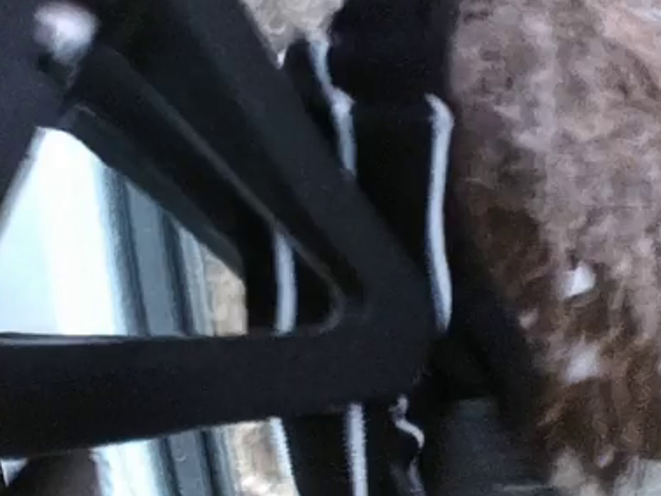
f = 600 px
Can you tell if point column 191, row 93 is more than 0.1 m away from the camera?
No

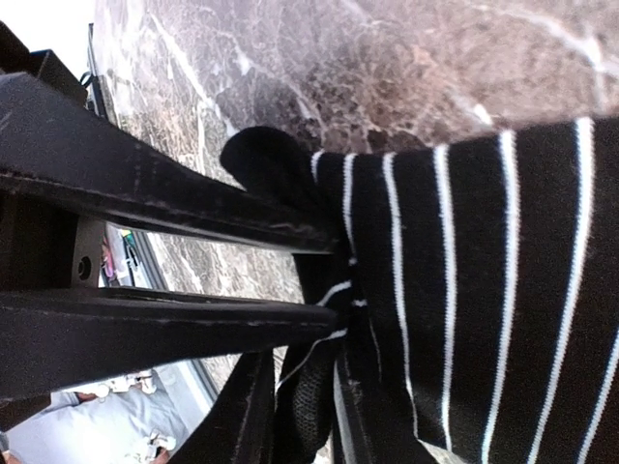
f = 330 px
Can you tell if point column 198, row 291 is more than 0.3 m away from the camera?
No

